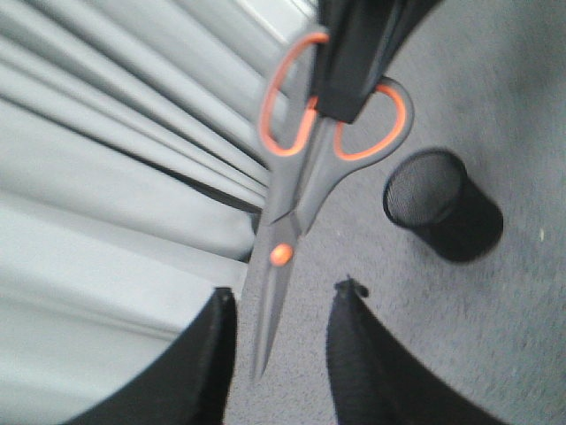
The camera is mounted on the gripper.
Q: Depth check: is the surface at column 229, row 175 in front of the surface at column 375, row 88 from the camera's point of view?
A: no
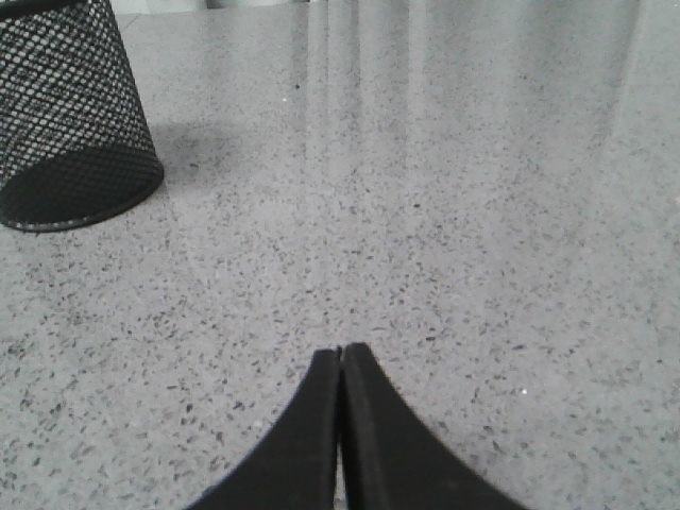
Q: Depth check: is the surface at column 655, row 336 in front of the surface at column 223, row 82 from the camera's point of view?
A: yes
